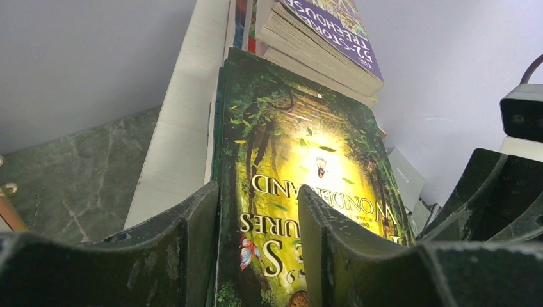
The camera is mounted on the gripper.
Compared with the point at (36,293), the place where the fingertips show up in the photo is higher.
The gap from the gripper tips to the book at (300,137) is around 2.3 inches.
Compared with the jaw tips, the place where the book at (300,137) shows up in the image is higher.
